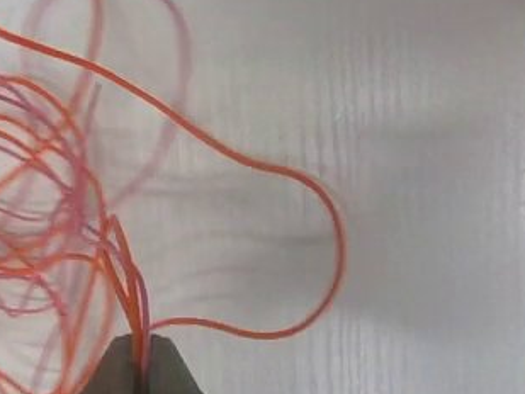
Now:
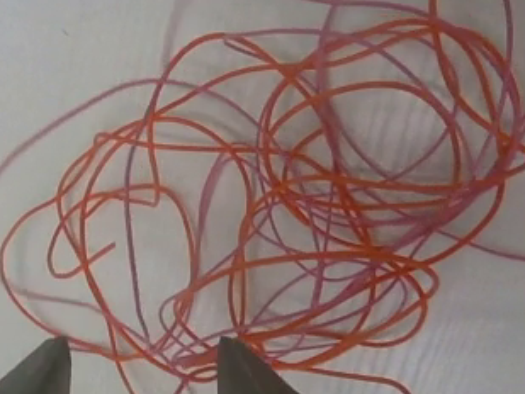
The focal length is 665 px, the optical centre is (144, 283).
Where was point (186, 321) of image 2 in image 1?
out of view
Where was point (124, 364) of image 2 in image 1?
out of view
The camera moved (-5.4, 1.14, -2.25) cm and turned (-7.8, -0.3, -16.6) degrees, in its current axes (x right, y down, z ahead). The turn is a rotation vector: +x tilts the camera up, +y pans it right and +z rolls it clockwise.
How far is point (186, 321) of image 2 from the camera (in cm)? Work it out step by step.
Match in image 1: out of view, so can't triangulate
Depth ≈ 27.2 cm
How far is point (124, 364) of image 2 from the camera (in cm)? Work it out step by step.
Match in image 1: out of view, so can't triangulate
Depth ≈ 29.3 cm
